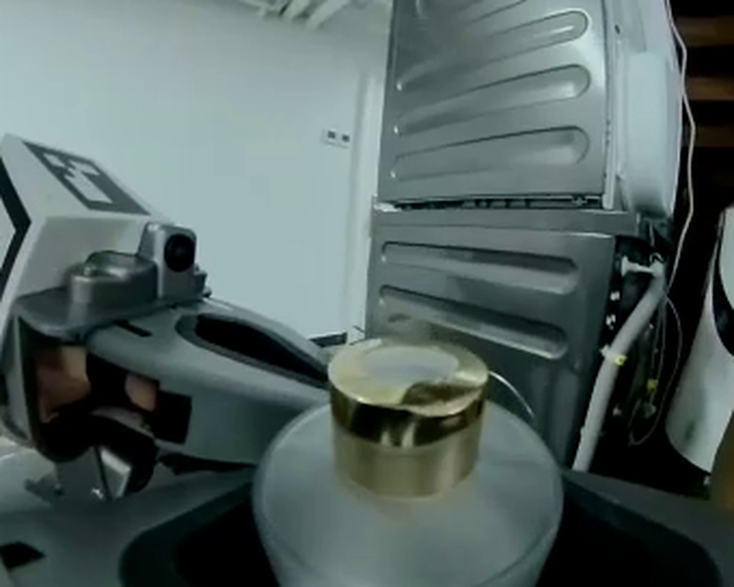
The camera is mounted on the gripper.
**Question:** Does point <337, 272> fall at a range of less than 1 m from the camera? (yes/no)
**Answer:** no

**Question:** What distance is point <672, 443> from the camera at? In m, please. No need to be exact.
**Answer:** 0.69 m

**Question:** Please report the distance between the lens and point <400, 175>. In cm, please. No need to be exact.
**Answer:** 64 cm

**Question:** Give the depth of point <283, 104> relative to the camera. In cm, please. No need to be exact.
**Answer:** 193 cm

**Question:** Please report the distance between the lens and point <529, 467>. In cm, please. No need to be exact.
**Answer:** 8 cm

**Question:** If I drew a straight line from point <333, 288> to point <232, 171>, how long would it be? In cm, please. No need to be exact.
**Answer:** 102 cm

